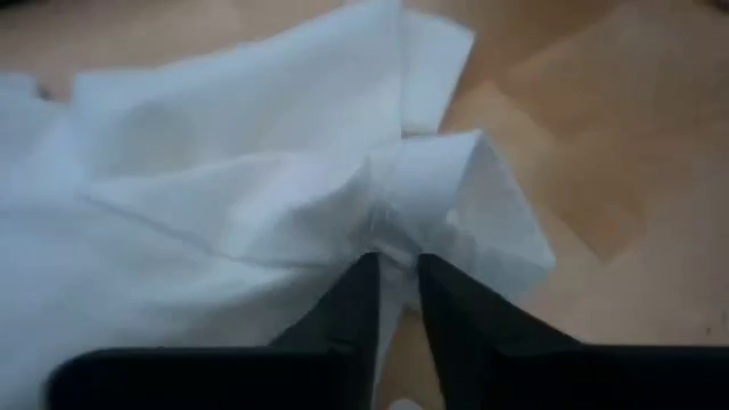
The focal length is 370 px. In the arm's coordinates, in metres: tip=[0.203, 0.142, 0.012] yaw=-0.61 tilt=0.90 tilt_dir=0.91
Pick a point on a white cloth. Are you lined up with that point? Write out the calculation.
White cloth: at (393, 232)
Spot straight below the gripper: (400, 276)
Error right in the image: about -0.003 m
Error up in the image: about 0.011 m
Image right, in the arm's axes = (cos(yaw), sin(yaw)) = (cos(-0.61), sin(-0.61)) = (0.820, -0.573)
Image up, in the arm's axes = (-sin(yaw), cos(yaw)) = (0.573, 0.820)
Move = error right * image right + error up * image up = -0.003 * (0.820, -0.573) + 0.011 * (0.573, 0.820) = (0.004, 0.011) m
New position = tip + move = (0.203, 0.142) + (0.004, 0.011) = (0.207, 0.153) m
Distance to move = sqrt(0.004^2 + 0.011^2) = 0.012 m
Lined up (within 0.02 m)? 0.012 < 0.02, so yes
